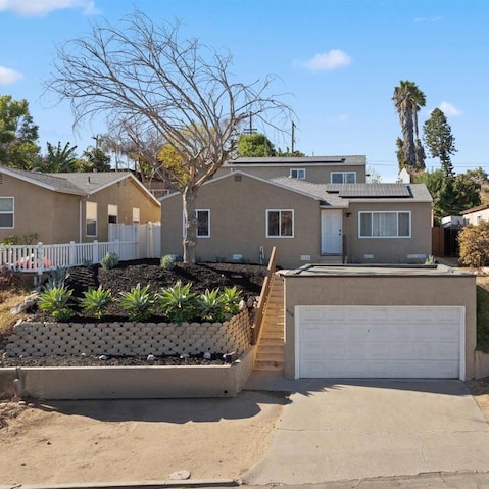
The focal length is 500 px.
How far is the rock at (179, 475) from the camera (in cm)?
740.6
